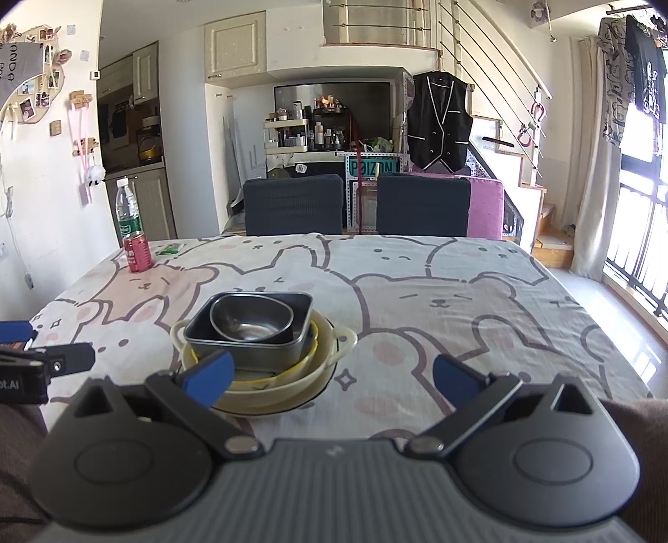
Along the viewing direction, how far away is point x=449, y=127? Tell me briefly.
The depth is 1.85 metres.

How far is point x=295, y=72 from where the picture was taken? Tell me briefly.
Roughly 1.88 metres from the viewpoint.

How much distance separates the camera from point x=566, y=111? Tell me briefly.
It's 2.02 metres away.

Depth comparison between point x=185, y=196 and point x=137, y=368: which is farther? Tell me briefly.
I think point x=185, y=196.

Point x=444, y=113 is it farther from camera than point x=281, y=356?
yes

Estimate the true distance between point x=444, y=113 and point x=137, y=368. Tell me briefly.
I get 2.20 metres.

